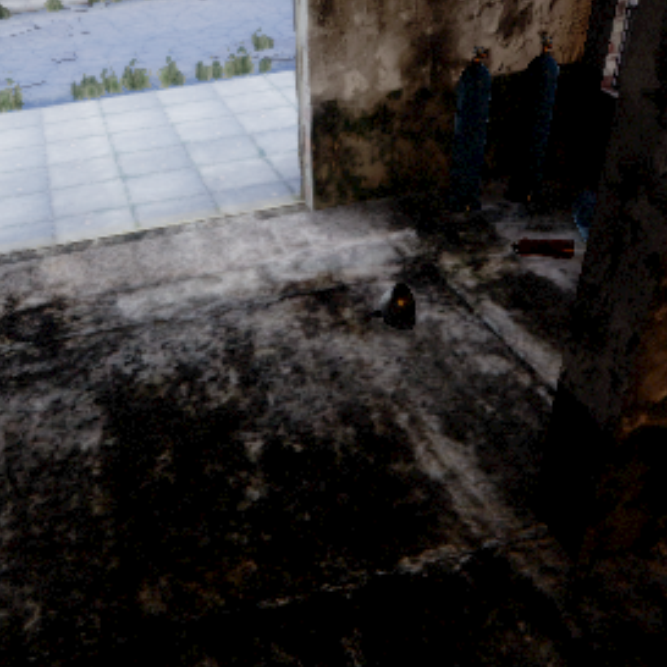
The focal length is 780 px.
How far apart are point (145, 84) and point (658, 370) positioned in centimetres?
1236

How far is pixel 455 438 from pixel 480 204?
4.18 meters

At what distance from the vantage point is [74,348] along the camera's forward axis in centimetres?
703

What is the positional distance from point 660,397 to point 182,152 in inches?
347

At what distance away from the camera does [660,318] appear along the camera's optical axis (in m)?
3.95

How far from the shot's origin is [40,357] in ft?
22.6

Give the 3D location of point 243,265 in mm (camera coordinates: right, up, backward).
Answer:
(-989, 667, -8345)

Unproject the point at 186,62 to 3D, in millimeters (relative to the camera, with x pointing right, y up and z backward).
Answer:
(-2954, 5161, -15903)

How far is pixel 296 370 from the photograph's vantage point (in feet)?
21.9

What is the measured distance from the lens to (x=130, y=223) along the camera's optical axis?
9572 mm

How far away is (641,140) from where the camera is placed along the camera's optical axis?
150 inches

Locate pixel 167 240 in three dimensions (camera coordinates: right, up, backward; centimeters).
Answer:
(-192, 100, -891)

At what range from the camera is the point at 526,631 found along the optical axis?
441 cm

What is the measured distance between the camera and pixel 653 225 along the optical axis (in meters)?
3.79

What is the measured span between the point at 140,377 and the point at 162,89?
362 inches

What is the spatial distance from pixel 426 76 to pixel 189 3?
1364 cm

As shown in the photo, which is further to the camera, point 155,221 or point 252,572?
point 155,221

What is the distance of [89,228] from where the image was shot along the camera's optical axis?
9.49 metres

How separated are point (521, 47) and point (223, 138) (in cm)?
458
